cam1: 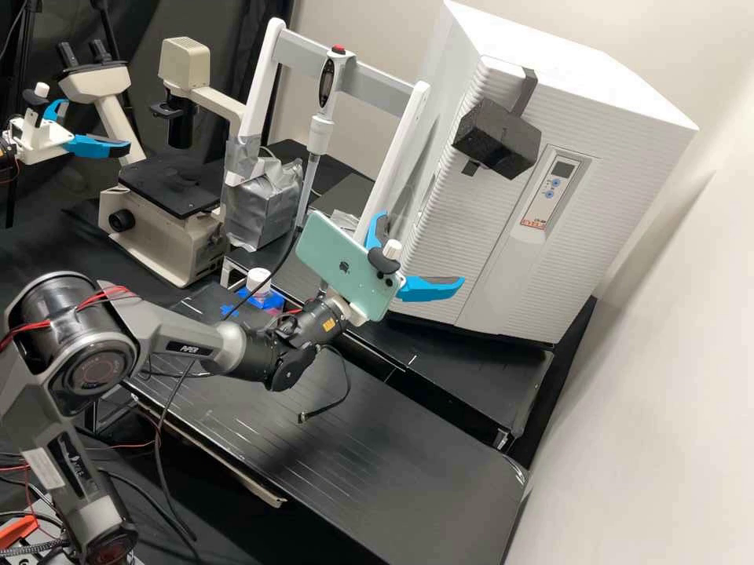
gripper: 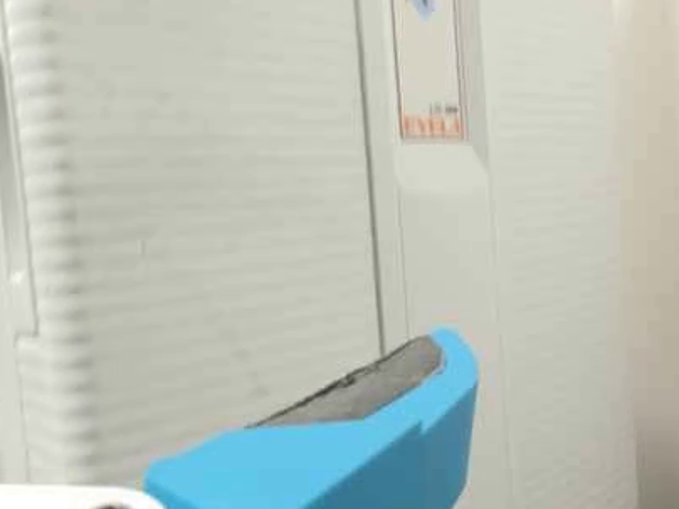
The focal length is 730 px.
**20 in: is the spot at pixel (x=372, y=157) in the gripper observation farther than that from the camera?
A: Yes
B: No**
B

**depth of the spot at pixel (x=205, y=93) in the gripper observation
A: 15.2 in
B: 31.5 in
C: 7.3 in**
C

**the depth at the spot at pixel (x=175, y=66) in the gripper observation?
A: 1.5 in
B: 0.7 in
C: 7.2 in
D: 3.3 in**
C

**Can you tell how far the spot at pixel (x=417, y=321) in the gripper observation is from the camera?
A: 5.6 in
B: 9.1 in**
B

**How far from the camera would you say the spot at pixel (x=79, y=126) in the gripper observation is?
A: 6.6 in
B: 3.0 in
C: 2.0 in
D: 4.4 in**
A

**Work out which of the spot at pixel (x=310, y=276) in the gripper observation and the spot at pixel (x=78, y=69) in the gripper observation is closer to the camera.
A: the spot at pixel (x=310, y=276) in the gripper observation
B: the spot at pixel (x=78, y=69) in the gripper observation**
B

